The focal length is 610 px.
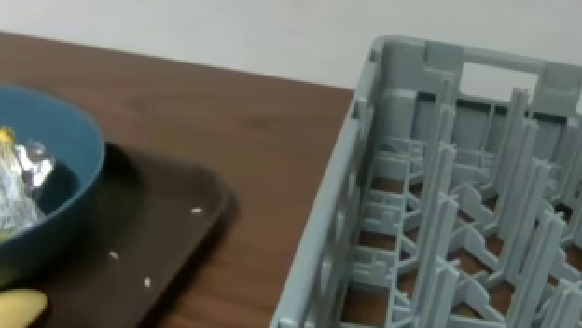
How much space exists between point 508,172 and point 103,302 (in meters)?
0.27

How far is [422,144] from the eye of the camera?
1.499 ft

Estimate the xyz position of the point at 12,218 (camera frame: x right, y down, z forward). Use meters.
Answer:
(-0.144, 0.029, 0.345)

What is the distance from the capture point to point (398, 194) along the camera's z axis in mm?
418

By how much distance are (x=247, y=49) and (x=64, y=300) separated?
1.106 feet

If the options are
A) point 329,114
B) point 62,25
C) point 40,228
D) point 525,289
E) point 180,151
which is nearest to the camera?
point 525,289

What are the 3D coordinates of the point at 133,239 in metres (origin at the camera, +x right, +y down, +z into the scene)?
(-0.093, 0.046, 0.386)

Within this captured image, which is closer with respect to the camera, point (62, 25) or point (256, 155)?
point (256, 155)

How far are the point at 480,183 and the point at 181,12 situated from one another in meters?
0.34

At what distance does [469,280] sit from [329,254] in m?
0.12

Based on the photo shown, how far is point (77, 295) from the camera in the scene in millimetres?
343

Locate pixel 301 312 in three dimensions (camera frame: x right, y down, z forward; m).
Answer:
(0.004, 0.050, 0.204)

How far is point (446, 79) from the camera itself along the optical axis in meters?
0.44

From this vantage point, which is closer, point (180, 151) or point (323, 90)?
point (180, 151)

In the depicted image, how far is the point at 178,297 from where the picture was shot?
350 millimetres

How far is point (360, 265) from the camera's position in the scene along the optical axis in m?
0.35

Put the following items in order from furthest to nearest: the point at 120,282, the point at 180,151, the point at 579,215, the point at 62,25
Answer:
the point at 62,25 → the point at 180,151 → the point at 579,215 → the point at 120,282

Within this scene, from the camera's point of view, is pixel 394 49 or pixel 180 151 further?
pixel 180 151

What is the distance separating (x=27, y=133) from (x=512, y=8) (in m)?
0.40

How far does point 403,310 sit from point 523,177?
5.13 inches

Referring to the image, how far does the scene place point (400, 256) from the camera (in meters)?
0.37

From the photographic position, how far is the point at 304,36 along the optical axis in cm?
58.9

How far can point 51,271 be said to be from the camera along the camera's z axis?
1.175 feet
